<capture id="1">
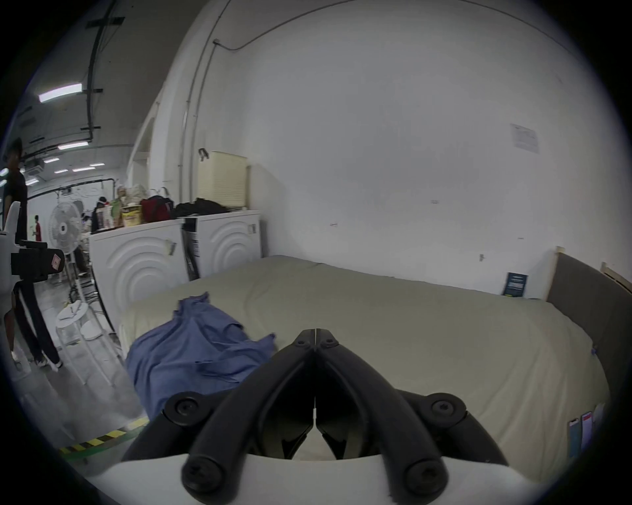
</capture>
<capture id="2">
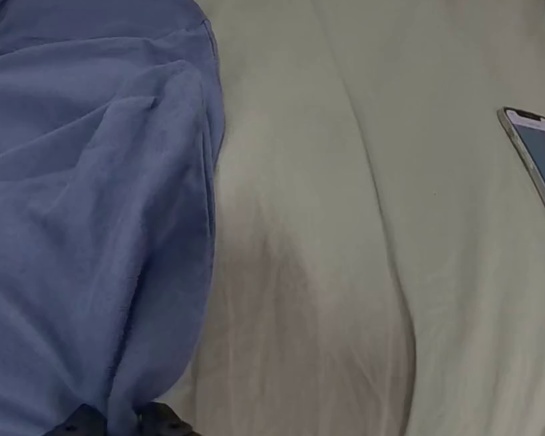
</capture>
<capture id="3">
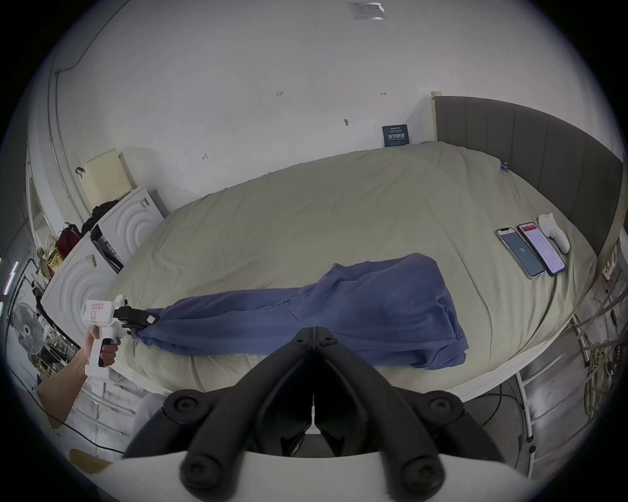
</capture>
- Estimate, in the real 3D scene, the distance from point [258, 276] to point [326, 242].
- 16.4 cm
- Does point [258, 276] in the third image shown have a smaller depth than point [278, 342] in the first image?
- yes
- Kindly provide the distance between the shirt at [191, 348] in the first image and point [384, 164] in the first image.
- 128.3 cm
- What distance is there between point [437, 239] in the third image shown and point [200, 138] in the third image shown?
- 143.1 cm
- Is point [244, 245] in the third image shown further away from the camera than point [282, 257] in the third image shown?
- yes
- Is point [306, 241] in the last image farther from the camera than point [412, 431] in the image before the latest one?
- yes
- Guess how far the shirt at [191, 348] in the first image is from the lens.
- 42.8 cm
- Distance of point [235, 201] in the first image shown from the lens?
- 145.9 cm
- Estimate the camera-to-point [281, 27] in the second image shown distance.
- 28.6 cm
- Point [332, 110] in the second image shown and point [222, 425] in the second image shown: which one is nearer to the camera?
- point [222, 425] in the second image shown
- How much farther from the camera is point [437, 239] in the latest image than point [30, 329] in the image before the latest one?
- 20.1 cm
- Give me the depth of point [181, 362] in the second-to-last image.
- 13.2 cm
